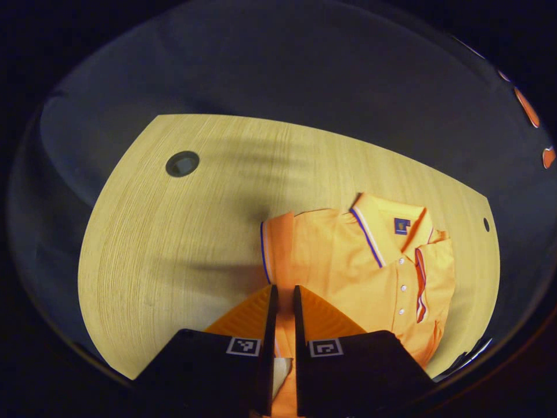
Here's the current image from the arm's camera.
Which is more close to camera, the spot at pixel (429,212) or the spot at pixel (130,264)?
spot at pixel (130,264)
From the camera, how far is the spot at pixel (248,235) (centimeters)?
22.8
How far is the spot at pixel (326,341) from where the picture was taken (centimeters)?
6.0
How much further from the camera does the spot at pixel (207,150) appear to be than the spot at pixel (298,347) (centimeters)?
21.7
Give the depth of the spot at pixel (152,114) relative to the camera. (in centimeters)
29.8
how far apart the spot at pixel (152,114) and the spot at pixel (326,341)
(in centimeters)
50.0
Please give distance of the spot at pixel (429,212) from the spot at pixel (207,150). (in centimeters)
44.2
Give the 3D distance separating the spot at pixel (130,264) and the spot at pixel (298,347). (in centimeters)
24.8
